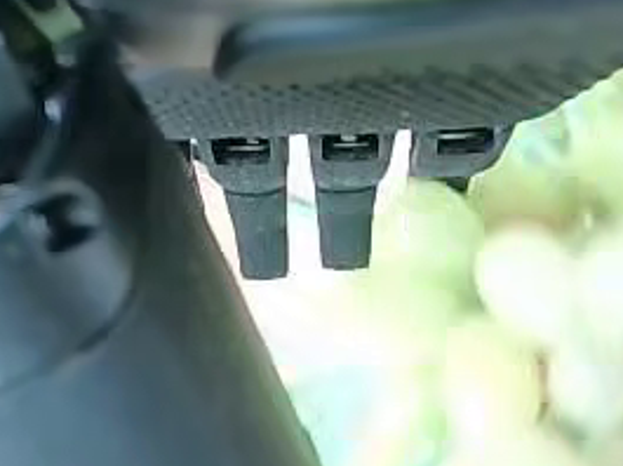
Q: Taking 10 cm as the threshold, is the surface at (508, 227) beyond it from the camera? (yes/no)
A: yes
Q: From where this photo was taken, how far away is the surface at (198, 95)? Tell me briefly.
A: It's 7.0 cm away.
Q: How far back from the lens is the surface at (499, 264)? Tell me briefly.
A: Estimated at 16.6 cm.
